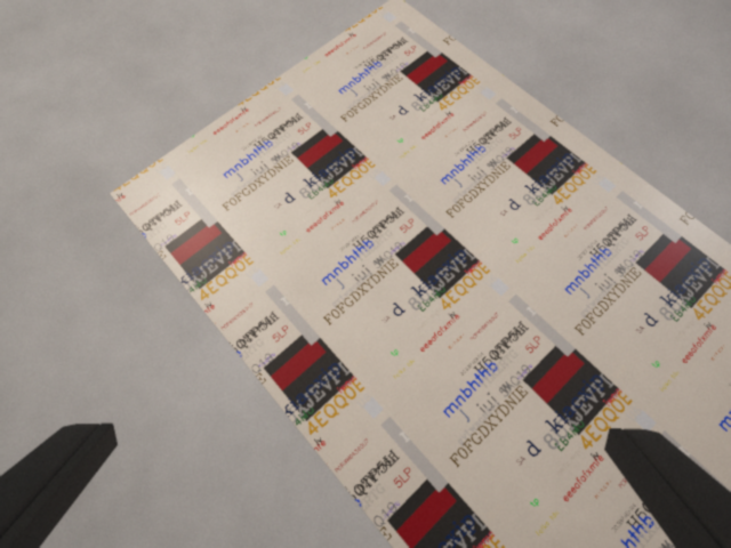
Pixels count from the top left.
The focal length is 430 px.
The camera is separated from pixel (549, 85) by 25 cm.
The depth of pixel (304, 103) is 25 cm.
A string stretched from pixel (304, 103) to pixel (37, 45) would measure 18 cm.
